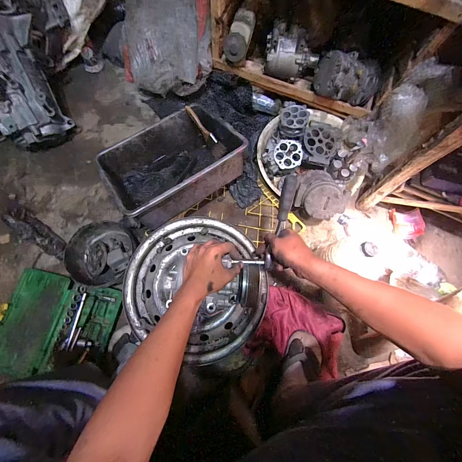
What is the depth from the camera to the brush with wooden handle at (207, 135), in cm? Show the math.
Edge pixels: (188, 105), (219, 159)
True span across the line of sight ≈ 21.0 cm
Span in the image = √((219 - 188)² + (159 - 105)²) = 62 px
Focal length ≈ 230 px
Depth = focal length × true span / span in the image = 230 × 21.0 / 62 = 77.9 cm
